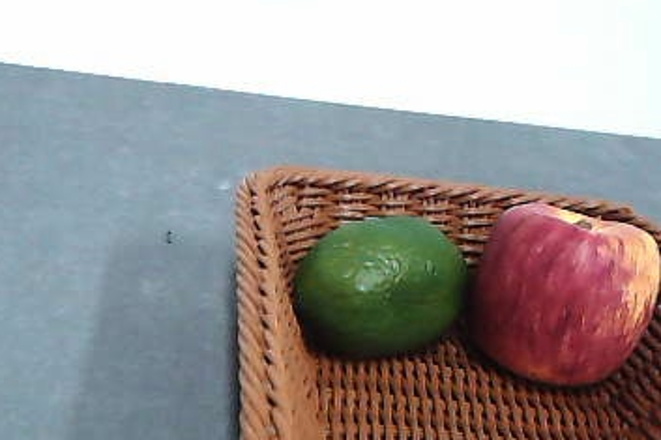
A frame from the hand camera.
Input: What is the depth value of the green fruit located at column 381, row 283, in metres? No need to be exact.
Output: Depth: 0.33 m.
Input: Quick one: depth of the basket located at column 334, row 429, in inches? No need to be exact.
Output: 13 in, roughly.
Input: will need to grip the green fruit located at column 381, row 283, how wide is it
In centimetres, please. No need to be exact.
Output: Something like 7 cm.
